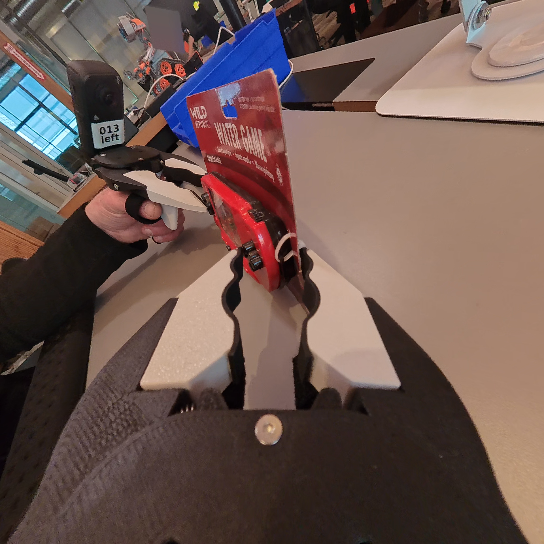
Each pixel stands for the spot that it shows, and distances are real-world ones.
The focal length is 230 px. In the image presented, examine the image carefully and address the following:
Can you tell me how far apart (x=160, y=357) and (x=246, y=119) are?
0.12 meters

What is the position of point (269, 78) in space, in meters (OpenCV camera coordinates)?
(-0.001, -0.076, 0.090)

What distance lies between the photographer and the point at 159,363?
0.220 feet

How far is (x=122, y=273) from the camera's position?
0.43m

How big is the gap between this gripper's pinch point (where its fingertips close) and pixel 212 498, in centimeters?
12.5

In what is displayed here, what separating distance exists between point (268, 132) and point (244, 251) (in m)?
0.07

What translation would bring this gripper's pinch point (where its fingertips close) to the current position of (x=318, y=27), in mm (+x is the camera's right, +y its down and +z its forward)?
(598, -3114, 2763)

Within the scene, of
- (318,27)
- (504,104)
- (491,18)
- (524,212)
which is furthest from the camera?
(318,27)

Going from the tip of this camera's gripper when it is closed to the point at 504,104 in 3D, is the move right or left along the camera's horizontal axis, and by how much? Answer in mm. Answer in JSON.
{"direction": "right", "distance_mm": 188}

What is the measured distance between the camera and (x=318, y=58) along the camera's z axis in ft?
1.59

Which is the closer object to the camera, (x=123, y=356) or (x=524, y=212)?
(x=123, y=356)

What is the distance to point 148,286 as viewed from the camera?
0.35m

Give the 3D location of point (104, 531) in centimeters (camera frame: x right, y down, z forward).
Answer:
(-2.7, 4.2, 3.7)

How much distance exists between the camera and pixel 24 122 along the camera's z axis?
171.47 inches

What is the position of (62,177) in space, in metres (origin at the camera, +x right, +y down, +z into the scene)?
(-1.714, -0.772, 1.865)

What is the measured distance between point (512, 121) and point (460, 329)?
0.18 metres

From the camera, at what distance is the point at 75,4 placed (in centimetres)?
422.2

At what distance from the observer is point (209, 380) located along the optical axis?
0.07 m

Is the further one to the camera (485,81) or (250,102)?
(485,81)

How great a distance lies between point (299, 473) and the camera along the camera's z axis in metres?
0.04

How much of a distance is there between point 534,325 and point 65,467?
0.616 feet

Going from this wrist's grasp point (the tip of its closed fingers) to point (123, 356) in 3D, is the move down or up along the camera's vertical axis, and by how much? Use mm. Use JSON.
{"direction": "down", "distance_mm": 40}

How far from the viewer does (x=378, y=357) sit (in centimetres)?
7.0

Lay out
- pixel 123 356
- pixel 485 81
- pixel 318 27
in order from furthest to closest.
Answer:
pixel 318 27
pixel 485 81
pixel 123 356

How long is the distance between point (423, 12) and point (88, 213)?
2051mm

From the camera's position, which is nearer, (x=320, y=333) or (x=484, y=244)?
(x=320, y=333)

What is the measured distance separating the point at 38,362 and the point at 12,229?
580 mm
